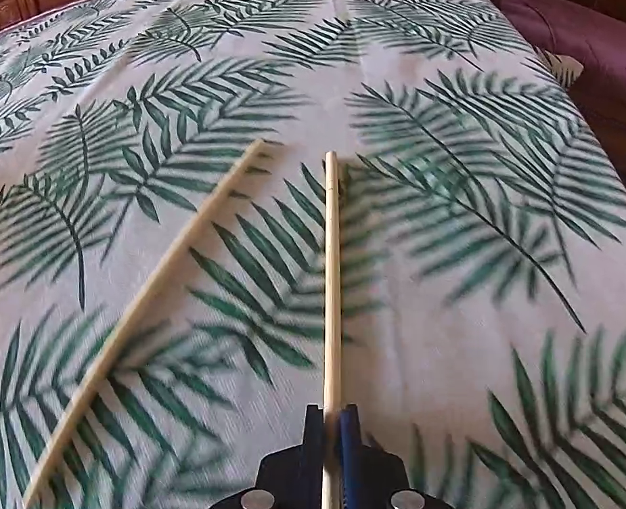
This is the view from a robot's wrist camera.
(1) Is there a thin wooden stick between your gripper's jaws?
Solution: Yes, a thin wooden stick is between my gripper's jaws.
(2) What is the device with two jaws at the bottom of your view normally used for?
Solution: Gripping and holding objects
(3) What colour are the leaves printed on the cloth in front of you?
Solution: Green
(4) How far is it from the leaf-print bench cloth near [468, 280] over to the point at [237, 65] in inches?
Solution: 8.6 inches
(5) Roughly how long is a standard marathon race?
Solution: About 42 kilometres
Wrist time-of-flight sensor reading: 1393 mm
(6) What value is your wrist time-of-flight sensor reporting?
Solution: My wrist time-of-flight sensor is reporting 1393 mm.
